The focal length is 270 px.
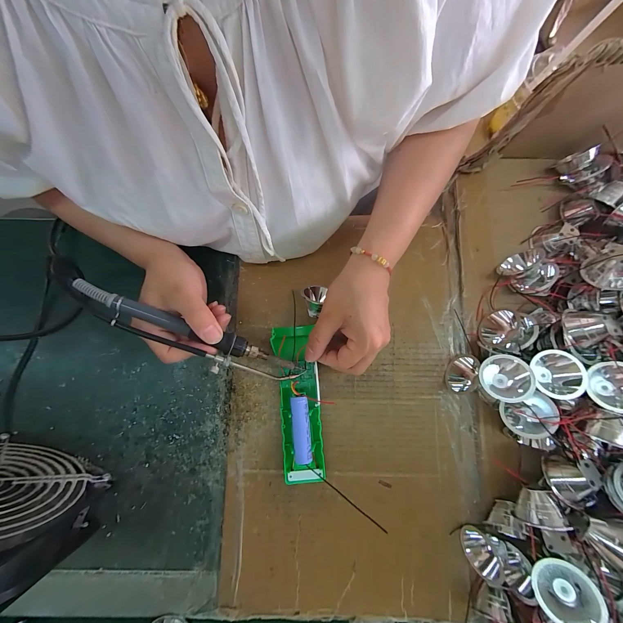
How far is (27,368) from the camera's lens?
0.989 ft

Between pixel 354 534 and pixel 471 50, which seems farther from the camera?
pixel 354 534

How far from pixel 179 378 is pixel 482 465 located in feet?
1.13

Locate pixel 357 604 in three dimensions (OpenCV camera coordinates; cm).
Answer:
(4.4, 28.5, 26.0)

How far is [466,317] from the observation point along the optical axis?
1.006 ft

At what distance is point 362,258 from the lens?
0.24 m

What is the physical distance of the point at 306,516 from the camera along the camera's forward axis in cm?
27.8

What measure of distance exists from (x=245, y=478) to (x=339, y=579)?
132mm

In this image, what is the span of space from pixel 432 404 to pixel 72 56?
1.279ft

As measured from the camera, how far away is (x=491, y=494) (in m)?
0.28

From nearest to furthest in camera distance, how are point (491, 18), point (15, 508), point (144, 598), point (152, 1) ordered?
1. point (152, 1)
2. point (491, 18)
3. point (15, 508)
4. point (144, 598)

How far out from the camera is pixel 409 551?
270mm

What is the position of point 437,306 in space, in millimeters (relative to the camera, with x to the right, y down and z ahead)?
(149, -6, 316)

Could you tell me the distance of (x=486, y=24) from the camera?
16.6cm

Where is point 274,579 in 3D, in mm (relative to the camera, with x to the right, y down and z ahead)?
(-37, 264, 264)

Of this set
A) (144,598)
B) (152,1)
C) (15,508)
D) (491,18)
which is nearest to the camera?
(152,1)

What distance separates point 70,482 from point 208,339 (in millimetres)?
189

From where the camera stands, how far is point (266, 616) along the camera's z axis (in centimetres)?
25.8

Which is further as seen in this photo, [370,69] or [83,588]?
[83,588]

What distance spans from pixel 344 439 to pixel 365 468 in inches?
1.40

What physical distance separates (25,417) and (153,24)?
0.39m

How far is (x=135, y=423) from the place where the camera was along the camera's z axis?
29.8 centimetres

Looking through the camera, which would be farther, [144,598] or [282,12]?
[144,598]
